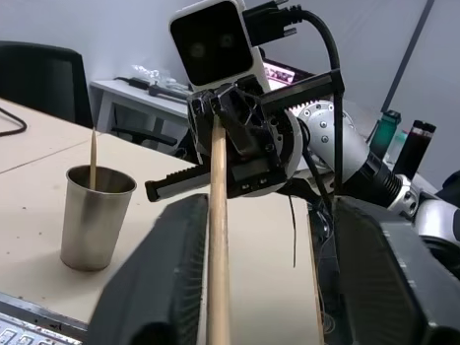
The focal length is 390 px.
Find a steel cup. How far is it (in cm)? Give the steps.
Position in the image: (96, 218)
Edges: (94, 270), (103, 167)
Size in pixels = √((103 − 94)² + (270 − 167)²) = 103 px
Physical size ≈ 9.9 cm
Depth = focal length × physical size ÷ size in pixels = 390 × 9.9 ÷ 103 = 37.5 cm
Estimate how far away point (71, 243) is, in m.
0.360
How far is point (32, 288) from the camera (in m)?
0.322
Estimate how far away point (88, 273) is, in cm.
36.3
